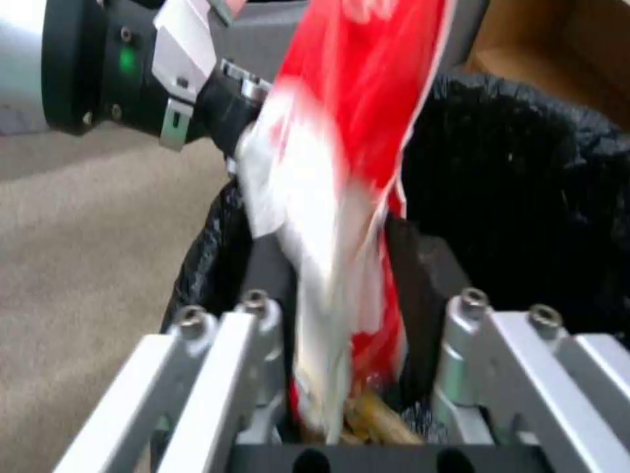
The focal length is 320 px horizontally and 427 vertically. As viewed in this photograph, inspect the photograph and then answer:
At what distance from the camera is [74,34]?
0.141m

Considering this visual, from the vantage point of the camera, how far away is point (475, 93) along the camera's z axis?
0.199m

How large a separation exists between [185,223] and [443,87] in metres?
0.504

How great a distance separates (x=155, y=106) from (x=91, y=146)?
618 mm

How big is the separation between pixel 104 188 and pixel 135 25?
0.554 m

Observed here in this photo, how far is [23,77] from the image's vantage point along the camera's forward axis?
0.144 m

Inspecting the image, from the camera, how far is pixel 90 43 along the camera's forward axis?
14.7 centimetres

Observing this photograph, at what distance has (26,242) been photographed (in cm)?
54.5

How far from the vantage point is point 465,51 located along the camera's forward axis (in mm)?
834

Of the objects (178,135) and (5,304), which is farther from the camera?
(5,304)

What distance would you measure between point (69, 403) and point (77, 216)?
10.16 inches

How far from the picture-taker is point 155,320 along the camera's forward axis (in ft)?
1.660

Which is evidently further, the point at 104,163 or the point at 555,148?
the point at 104,163

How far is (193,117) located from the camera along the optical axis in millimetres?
174

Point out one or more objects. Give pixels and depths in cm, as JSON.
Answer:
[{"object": "trash bin", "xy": [525, 198], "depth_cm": 19.7}]

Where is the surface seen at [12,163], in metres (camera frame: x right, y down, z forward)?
(-0.588, -0.107, 0.615)

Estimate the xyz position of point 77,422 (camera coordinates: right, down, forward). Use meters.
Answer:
(-0.327, 0.190, 0.434)

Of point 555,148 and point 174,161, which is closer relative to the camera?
point 555,148
